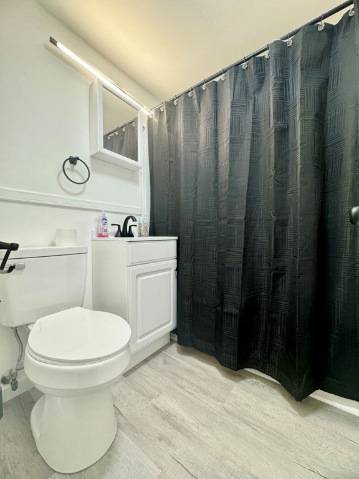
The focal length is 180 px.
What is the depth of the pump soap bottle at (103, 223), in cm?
129.7
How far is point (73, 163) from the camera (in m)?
1.19
